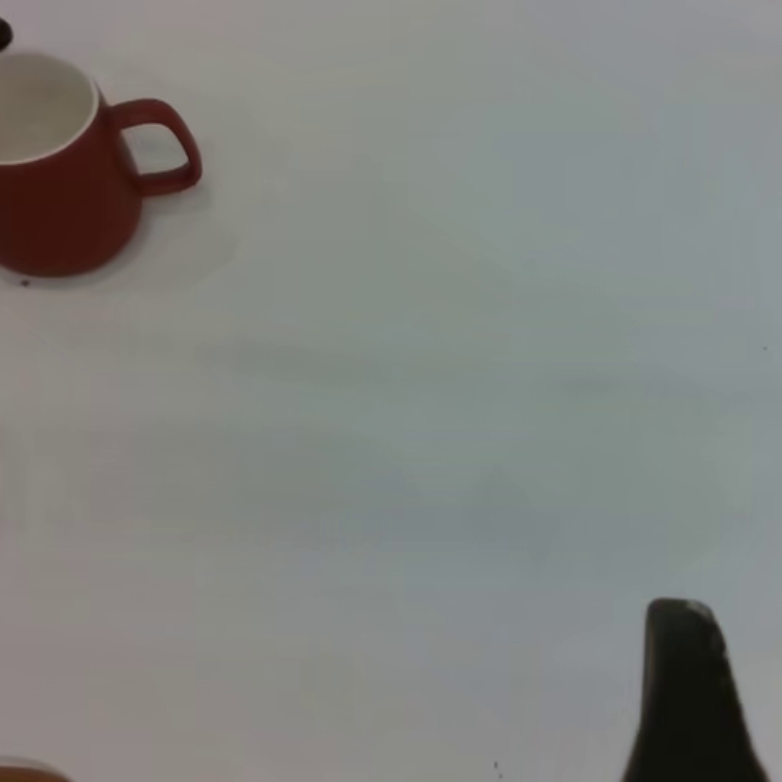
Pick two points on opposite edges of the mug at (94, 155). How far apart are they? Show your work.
Actual size ≈ 10.2 cm
Opposite edges: (94, 82), (94, 269)
Apparent size = 269 - 82 = 187 px
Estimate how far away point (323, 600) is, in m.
0.468
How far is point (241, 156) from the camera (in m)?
0.600
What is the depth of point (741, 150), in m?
0.641
